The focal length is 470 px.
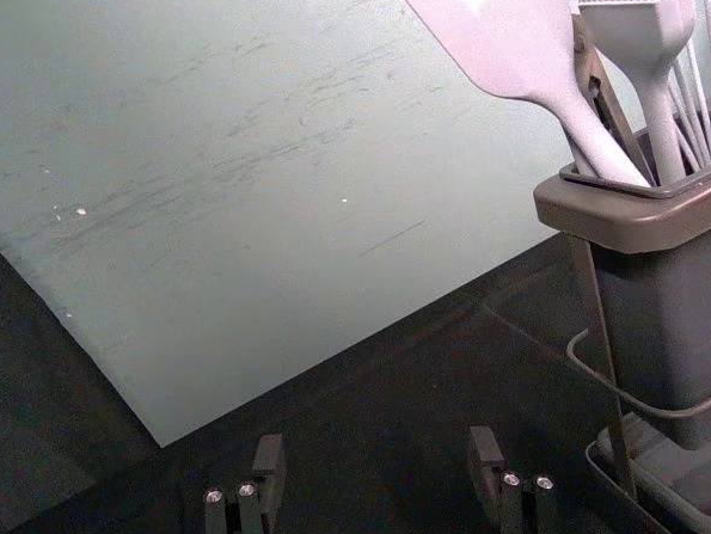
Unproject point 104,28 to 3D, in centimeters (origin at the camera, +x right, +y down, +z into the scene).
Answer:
(-29.5, -28.1, 54.6)

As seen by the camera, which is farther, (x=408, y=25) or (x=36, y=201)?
(x=408, y=25)

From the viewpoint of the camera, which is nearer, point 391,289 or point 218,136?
point 218,136

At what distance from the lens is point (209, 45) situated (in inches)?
23.10

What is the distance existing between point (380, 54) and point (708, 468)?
590 mm

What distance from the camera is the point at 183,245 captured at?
658 mm

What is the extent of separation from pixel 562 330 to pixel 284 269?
408mm

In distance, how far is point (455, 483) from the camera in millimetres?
357

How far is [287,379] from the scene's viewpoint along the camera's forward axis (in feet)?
2.568

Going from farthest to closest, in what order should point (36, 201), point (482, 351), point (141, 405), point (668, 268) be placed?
point (141, 405) > point (36, 201) > point (482, 351) > point (668, 268)

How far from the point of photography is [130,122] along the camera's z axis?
1.925 feet

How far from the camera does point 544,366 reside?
42.4cm

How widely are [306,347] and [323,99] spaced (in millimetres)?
385

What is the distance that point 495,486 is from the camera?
15.9 cm

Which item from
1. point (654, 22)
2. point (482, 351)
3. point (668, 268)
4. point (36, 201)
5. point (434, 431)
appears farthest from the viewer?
point (36, 201)

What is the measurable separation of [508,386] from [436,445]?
0.277ft

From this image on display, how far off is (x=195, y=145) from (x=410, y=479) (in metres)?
0.485

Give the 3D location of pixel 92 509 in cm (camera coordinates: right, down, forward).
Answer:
(-23.4, 21.6, 41.8)

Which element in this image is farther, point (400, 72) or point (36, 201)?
point (400, 72)

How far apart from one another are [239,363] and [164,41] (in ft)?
1.531

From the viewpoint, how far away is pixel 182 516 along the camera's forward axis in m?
0.393

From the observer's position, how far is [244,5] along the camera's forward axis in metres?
0.584

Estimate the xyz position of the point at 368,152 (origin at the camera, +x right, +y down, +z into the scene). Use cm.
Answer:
(2.0, -17.1, 69.9)
